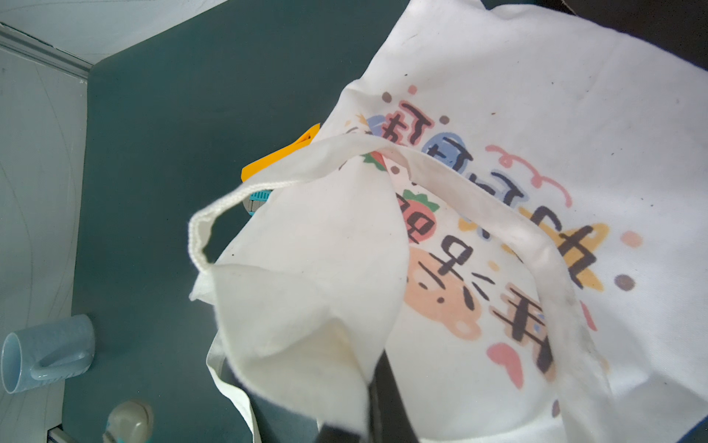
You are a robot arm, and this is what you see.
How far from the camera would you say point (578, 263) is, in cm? 19.4 cm
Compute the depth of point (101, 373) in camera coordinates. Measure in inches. 18.0 in
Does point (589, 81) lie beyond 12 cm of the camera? Yes
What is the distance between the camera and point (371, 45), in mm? 284 mm
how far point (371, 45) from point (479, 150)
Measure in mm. 169 mm
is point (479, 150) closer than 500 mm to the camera Yes
